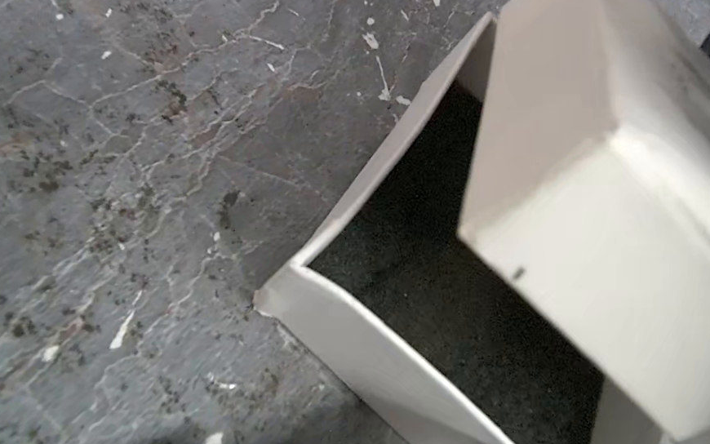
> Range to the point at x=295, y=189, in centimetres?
About 13.1 centimetres from the camera.
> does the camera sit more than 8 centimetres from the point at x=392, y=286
yes
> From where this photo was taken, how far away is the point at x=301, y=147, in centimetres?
I'd estimate 13.7 centimetres.
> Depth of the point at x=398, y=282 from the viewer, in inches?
I'd estimate 5.2 inches.
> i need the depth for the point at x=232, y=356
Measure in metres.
I'd say 0.111 metres.
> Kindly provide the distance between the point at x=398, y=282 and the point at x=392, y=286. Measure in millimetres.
2 millimetres
